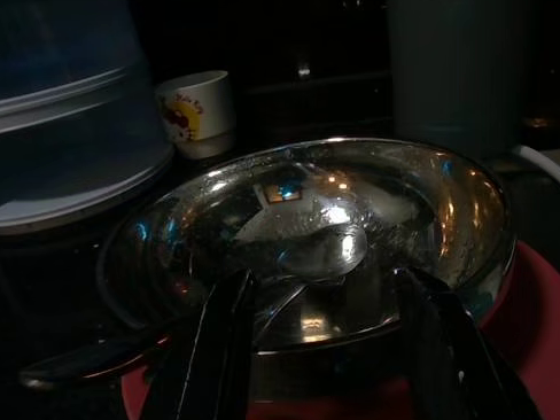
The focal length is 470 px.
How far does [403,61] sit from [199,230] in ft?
0.879

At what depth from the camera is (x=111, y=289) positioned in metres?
0.173

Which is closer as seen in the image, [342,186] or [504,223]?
[504,223]

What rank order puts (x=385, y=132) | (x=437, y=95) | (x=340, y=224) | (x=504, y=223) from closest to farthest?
1. (x=504, y=223)
2. (x=340, y=224)
3. (x=437, y=95)
4. (x=385, y=132)

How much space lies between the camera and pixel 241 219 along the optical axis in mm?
235

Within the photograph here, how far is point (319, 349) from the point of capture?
0.393 ft

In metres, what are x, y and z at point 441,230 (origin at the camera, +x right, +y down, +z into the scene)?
(0.068, 0.008, 0.196)

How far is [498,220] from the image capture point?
168mm

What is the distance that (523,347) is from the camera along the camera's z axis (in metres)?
0.197

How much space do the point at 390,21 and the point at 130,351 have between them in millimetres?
379

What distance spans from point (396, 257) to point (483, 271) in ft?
0.187

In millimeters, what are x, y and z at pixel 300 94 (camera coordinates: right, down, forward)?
(25, -145, 595)

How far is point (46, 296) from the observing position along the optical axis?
0.364 metres

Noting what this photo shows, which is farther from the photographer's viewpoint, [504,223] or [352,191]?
[352,191]

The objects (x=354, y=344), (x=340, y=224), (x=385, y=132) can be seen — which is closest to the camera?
(x=354, y=344)

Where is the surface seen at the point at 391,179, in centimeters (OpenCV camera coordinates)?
(5.6, -1.5, 23.4)

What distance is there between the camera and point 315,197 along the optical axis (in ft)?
0.792

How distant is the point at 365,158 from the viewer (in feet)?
0.817

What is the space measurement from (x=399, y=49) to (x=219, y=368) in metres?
0.388

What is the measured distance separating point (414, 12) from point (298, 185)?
8.46 inches

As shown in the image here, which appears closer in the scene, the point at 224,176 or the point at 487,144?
the point at 224,176

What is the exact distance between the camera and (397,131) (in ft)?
1.496

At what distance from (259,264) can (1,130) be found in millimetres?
351
